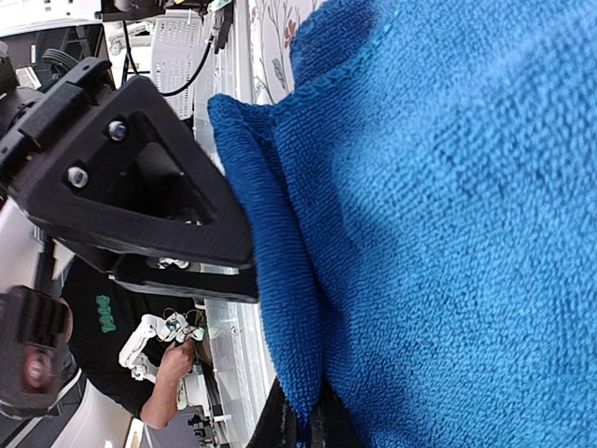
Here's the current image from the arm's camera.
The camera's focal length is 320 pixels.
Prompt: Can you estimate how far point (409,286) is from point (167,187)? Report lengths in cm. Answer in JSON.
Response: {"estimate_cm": 8.8}

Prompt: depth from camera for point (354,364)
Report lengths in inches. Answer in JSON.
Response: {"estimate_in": 3.1}

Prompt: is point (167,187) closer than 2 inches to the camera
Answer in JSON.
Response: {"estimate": false}

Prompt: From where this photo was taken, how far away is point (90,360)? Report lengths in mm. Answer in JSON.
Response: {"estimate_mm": 664}

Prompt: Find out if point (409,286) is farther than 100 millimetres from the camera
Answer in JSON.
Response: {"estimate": false}

